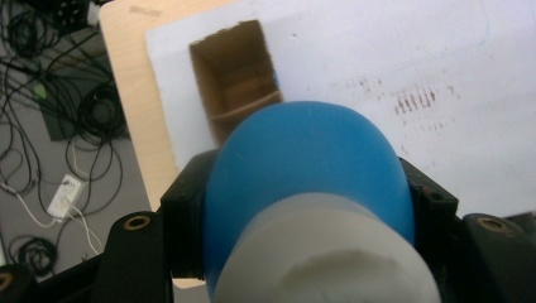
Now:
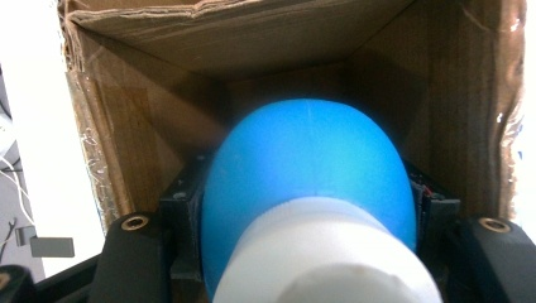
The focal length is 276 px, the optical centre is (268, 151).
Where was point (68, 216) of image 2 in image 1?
hidden
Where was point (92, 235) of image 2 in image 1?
hidden
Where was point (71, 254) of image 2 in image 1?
hidden
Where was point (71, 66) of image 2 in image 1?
[210, 126]
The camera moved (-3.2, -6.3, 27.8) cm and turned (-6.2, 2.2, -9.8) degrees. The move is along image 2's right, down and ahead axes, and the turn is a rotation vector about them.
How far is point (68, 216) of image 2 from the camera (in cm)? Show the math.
In image 1: hidden, so can't triangulate
Depth by eye ~ 27.1 cm
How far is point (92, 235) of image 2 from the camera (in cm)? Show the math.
In image 1: hidden, so can't triangulate
Depth by eye ~ 27.2 cm
